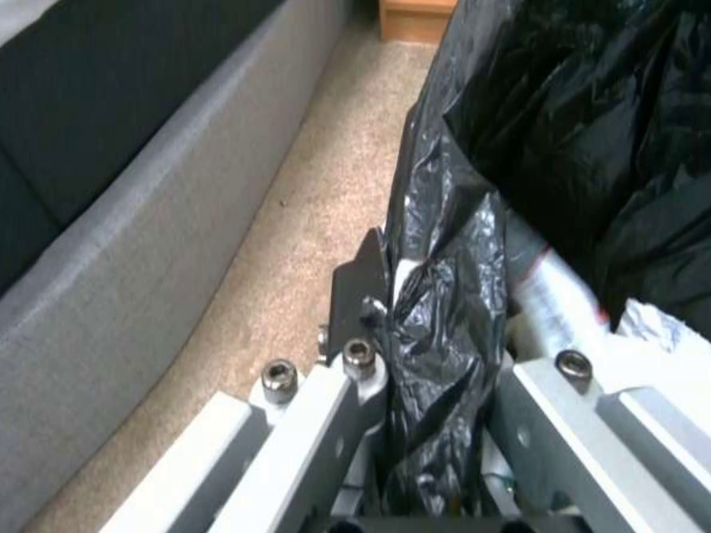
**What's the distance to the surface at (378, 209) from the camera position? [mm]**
564 millimetres.

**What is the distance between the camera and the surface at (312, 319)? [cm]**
Approximately 48.0 centimetres.

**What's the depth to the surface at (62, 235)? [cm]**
Somewhere near 34.1 centimetres.

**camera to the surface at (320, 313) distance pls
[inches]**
It's 19.0 inches away.

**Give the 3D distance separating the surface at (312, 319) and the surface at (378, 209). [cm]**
Estimated: 16.4 centimetres.

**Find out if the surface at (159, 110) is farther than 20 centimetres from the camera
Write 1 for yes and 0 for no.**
1

